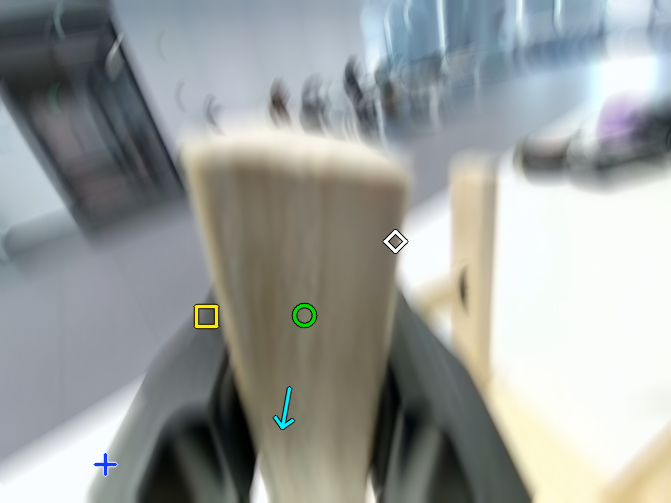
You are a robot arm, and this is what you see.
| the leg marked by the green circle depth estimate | 5.2 centimetres |
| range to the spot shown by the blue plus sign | 4.9 centimetres |
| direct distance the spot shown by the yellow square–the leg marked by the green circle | 2.4 centimetres |
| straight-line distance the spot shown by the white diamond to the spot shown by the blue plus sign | 5.7 centimetres |
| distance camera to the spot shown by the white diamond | 5.0 centimetres |
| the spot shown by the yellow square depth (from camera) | 6.4 centimetres |
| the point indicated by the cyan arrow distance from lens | 6.0 centimetres |
